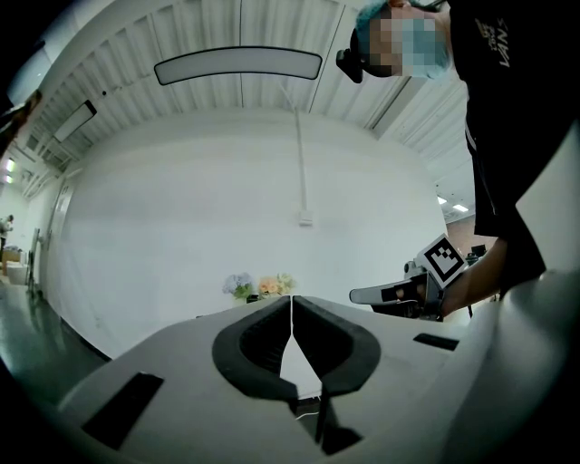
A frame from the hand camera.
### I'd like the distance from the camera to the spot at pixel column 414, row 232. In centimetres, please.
Maybe 107.0 cm.

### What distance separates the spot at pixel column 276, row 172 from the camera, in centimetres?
I'd estimate 100.3 cm.

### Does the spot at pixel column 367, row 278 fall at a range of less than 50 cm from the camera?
No.

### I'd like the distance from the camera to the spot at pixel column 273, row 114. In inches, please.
Approximately 47.3 in.

